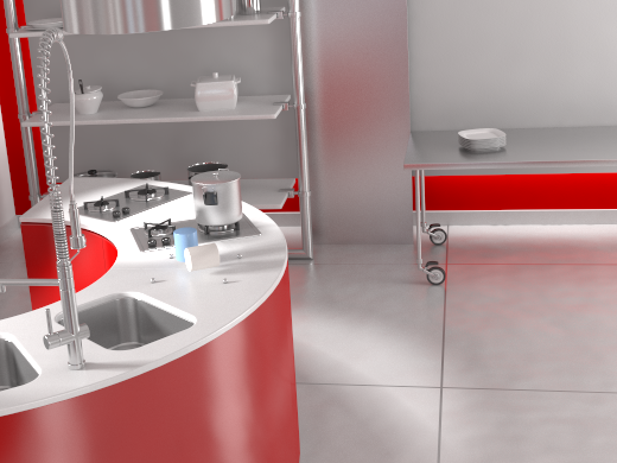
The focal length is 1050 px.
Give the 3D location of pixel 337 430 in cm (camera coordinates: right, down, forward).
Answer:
(11, 80, 427)

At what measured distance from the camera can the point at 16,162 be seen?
6915 millimetres

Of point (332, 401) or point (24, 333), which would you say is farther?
point (332, 401)

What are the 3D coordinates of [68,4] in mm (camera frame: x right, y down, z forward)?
(-866, -822, 3723)

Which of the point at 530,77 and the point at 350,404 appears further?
the point at 530,77

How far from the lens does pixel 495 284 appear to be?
5.68 m

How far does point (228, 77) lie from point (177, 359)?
3.19 metres

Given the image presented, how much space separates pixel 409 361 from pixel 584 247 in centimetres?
177

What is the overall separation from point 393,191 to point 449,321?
1.22 meters

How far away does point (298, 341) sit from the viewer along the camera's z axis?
5098 millimetres

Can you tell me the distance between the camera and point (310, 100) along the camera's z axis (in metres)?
6.14

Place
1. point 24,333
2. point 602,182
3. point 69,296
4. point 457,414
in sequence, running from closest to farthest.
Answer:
point 69,296
point 24,333
point 457,414
point 602,182

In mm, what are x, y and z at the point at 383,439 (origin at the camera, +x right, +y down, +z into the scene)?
(290, 814, 4189)

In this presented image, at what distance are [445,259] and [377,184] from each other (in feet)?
1.95

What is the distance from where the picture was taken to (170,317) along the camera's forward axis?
3.27 m

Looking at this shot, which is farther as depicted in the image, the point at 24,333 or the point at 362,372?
the point at 362,372

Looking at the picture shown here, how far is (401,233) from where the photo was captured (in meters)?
6.32

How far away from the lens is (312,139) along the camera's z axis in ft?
20.4

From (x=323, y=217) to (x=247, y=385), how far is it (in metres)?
3.17

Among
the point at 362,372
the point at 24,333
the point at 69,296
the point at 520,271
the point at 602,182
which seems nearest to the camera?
the point at 69,296

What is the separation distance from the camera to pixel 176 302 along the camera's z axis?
3294 millimetres

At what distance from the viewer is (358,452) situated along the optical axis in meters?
4.10

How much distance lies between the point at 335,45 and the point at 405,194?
0.96 meters
